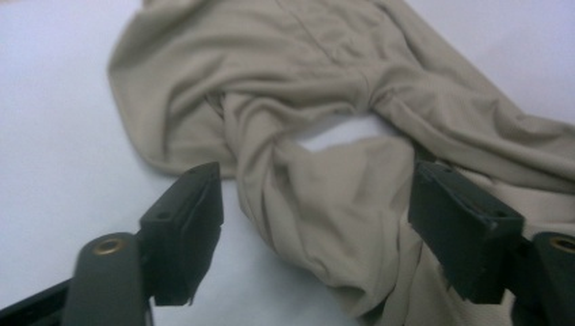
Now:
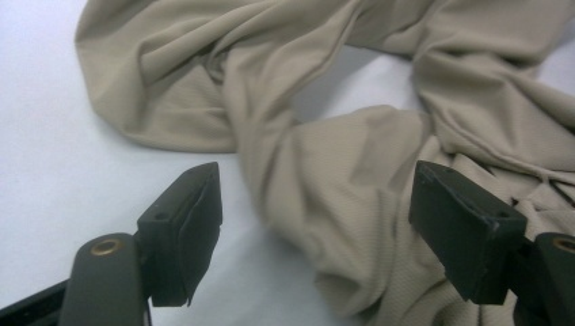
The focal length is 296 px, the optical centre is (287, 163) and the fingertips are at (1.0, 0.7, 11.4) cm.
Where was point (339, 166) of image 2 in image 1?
[341, 190]
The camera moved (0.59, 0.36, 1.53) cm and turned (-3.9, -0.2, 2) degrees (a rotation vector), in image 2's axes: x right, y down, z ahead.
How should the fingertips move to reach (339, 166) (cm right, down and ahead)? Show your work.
Same point in image 1: (341, 190)
Lens distortion: small
With the camera's turn undone = (341, 190) rotated by (3.9, 0.2, -2) degrees = (342, 168)
Disparity in x = 342 - 339 = 3 px, too small to triangulate
Depth by eye ≈ 10.7 cm
Right of the camera = (x - centre x) * depth / focal length = (339 - 287) * 10.7 / 296 = 1.9 cm
Down from the camera = (y - centre y) * depth / focal length = (166 - 163) * 10.7 / 296 = 0.1 cm
Offset = (right, down, depth) - fingertips = (1.9, 0.1, 10.7) - (1.0, 0.7, 11.4) = (0.9, -0.6, -0.7) cm
Is that point where the fingertips would close? yes
